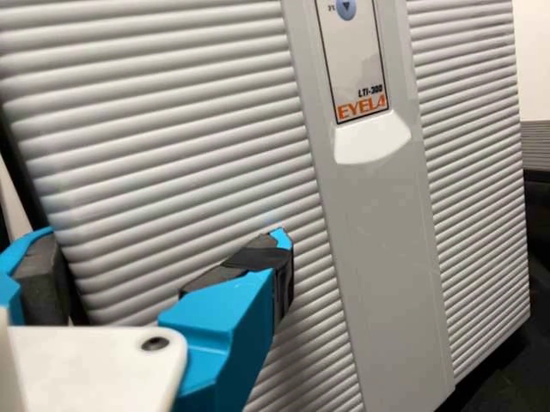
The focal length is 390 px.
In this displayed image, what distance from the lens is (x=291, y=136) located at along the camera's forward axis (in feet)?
0.620

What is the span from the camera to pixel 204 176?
0.167m

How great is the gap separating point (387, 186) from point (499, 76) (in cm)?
12.6

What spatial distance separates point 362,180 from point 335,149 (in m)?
0.026

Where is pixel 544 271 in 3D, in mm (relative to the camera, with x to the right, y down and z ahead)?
(278, 70, 395)

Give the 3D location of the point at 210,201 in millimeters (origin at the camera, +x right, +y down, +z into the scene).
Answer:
(-27, -1, 169)

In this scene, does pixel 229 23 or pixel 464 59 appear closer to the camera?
pixel 229 23

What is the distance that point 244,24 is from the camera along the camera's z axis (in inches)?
6.95

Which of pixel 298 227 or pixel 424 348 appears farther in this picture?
pixel 424 348

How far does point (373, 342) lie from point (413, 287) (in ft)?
0.145

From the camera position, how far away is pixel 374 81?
8.64 inches

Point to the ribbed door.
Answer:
(173,146)

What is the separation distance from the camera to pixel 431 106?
0.243 m

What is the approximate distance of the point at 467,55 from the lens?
0.829 feet

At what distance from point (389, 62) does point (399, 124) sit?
0.118 feet

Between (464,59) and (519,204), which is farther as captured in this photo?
(519,204)

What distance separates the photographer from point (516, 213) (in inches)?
11.77

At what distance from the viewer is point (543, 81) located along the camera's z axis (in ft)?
2.028
